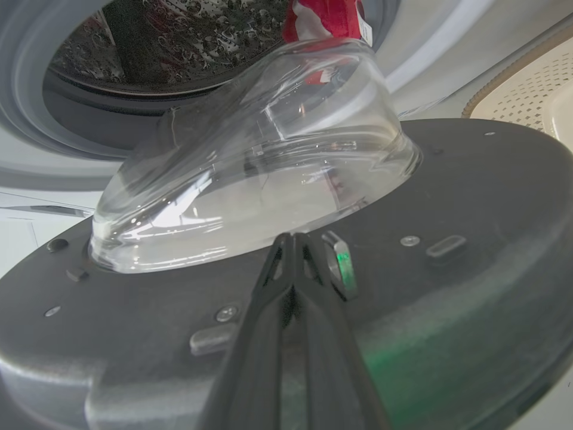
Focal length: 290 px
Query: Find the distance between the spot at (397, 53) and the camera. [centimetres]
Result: approx. 29.9 centimetres
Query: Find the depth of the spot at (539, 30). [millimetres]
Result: approx. 277 millimetres
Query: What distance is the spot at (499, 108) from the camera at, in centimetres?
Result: approx. 36.1 centimetres
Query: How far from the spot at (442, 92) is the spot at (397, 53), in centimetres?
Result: approx. 14.5 centimetres
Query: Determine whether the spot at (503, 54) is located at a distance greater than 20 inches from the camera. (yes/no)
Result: no
